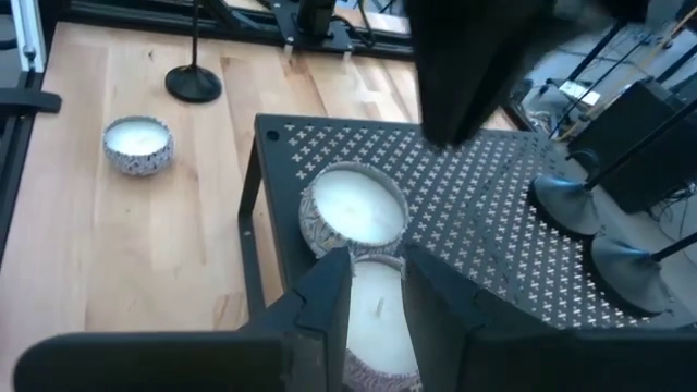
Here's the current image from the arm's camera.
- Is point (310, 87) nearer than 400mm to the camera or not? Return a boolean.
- false
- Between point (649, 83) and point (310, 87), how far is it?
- That's roughly 2536mm.
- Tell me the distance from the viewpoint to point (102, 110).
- Maybe 397mm.
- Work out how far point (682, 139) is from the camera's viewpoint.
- Close to 1976mm.
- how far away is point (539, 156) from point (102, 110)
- Roughly 480mm.
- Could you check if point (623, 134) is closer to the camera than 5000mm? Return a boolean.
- true
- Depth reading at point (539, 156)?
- About 364mm from the camera.
